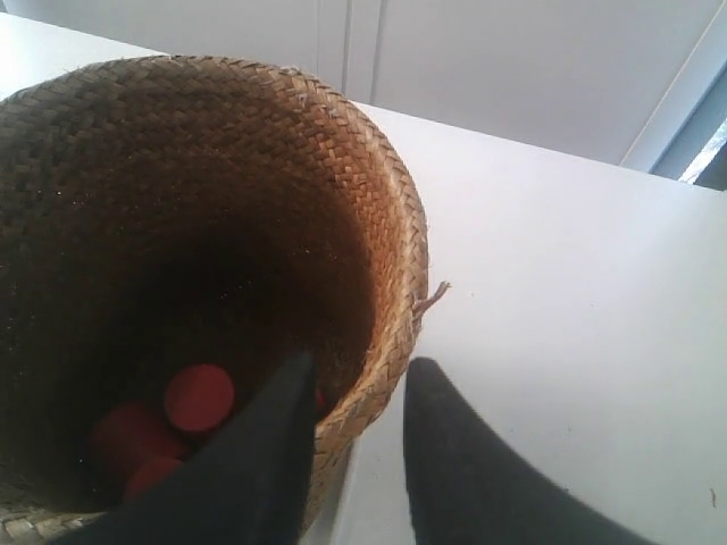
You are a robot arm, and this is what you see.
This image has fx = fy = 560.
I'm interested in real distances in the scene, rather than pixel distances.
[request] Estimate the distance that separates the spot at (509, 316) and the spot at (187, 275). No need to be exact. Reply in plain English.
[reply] roughly 30 cm
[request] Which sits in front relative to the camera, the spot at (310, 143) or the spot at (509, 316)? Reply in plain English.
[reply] The spot at (310, 143) is nearer the lens.
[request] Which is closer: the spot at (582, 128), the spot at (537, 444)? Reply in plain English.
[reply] Pretty sure it's the spot at (537, 444).
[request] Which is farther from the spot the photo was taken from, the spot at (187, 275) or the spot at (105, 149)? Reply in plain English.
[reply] It would be the spot at (187, 275).
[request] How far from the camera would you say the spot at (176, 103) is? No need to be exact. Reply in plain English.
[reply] Its depth is about 35 cm.
